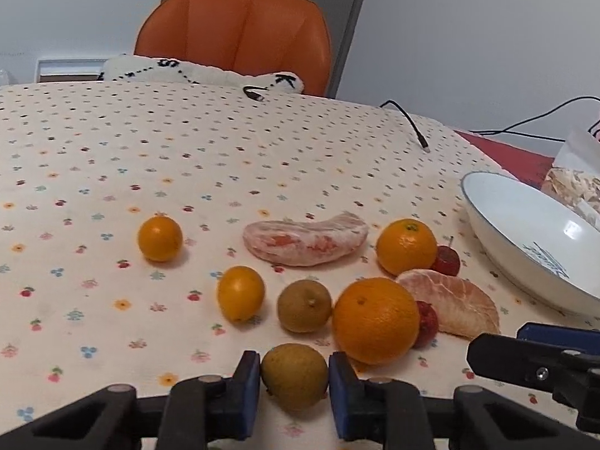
1. In a left-right flipped copy of this picture, which side would the peeled pomelo segment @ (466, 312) be on relative to the brown-green kiwi-like fruit @ (293, 370), left or right?
left
2. If this photo were printed as a transparency, would the white plate @ (544, 246) appear on the right or left when viewed face-up?
right
3. Which would a tape measure from the camera show a bigger reading for, the peeled pomelo segment or the brown-green kiwi-like fruit @ (293, 370)?
the peeled pomelo segment
4. In a top-bottom mirrored copy of this photo, which side shows the peeled pomelo segment, left or right?
right
5. If you swept your gaze across the photo from one side edge to the other, which edge, right or left, should you start from to reach the white plate @ (544, 246) as late as possible?
left
